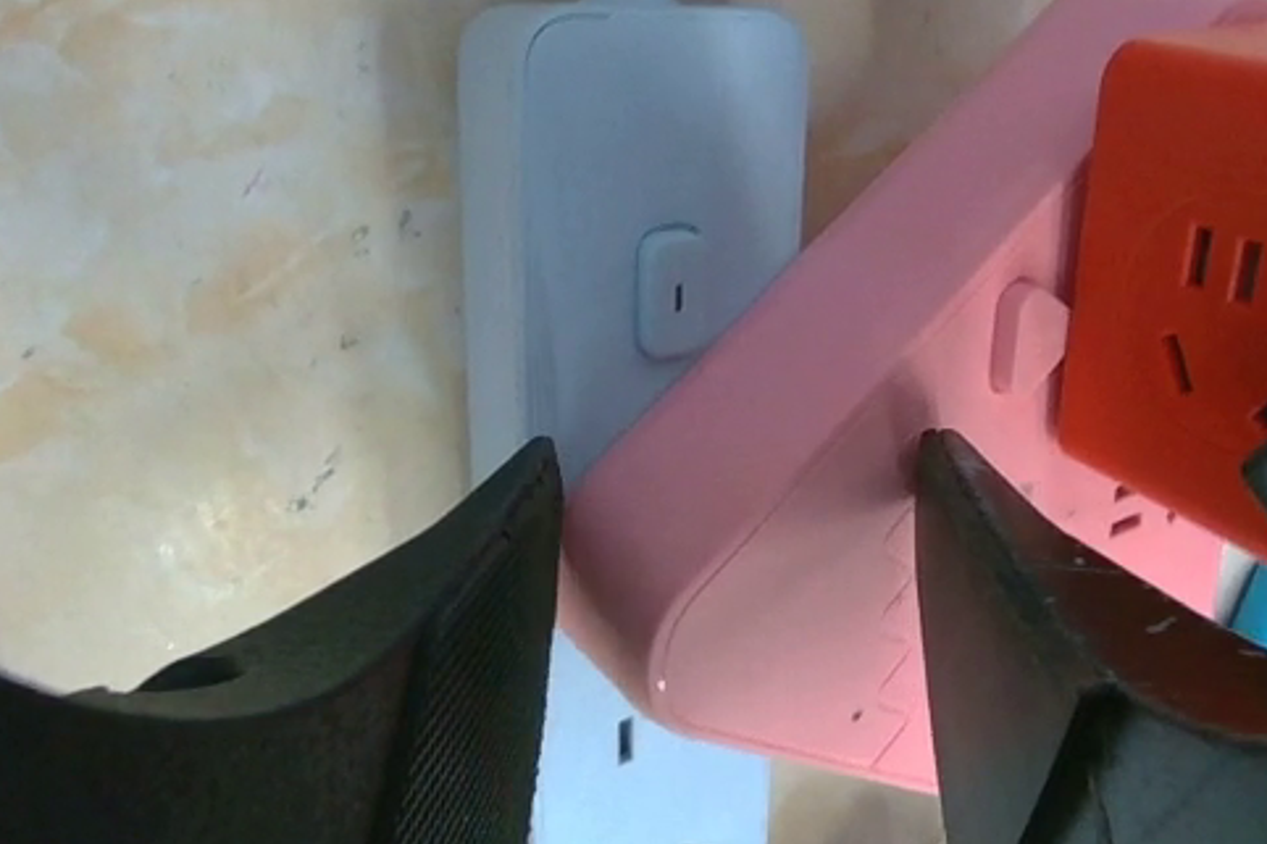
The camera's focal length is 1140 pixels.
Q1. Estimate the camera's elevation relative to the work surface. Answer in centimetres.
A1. 16.5cm

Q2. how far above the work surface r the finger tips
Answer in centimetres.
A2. 4.6cm

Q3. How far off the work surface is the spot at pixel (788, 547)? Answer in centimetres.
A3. 6.1cm

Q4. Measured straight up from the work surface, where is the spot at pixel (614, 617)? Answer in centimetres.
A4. 5.4cm

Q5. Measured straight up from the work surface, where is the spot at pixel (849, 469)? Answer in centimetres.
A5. 6.0cm

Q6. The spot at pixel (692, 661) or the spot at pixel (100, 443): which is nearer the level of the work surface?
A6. the spot at pixel (100, 443)

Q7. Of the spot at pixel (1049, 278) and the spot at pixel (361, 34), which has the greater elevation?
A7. the spot at pixel (1049, 278)

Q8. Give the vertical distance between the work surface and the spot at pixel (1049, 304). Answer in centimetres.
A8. 5.9cm

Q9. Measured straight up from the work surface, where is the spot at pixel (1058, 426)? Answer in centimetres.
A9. 5.7cm

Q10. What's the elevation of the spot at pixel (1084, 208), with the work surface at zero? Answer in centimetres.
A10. 5.6cm

